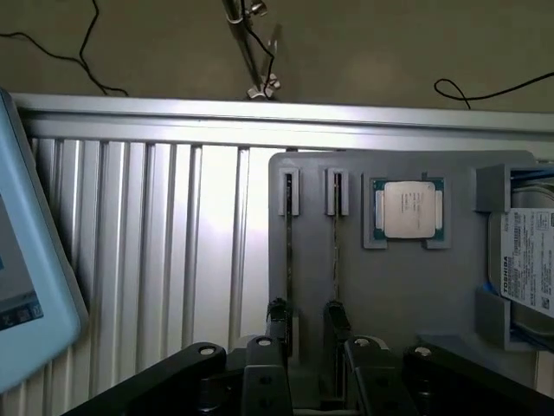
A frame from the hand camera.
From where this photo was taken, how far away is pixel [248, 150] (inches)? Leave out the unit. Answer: 11.1
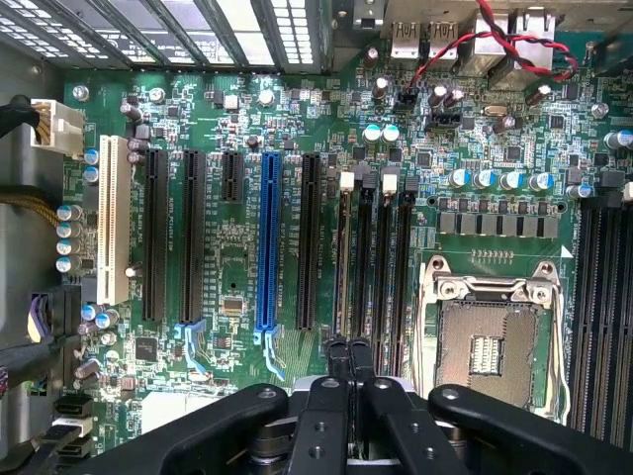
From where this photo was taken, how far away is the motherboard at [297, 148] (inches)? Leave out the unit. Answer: 8.0
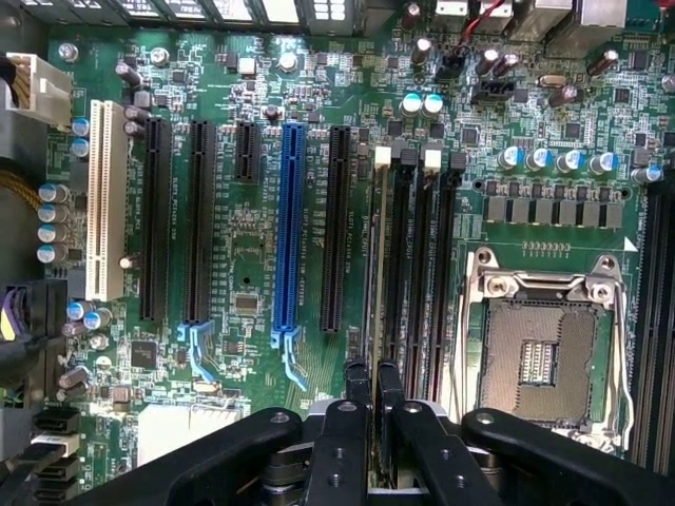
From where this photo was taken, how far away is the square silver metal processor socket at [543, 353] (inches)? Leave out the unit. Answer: 7.4
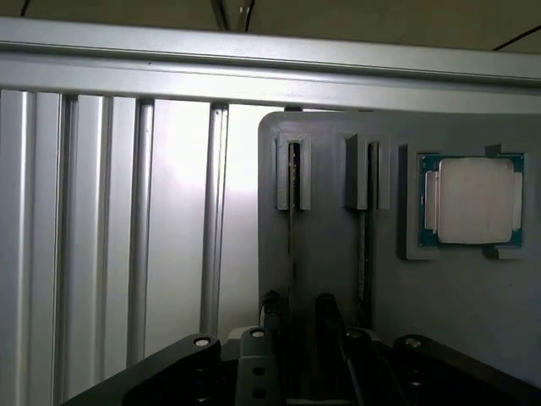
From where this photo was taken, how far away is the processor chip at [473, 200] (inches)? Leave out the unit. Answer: 6.3
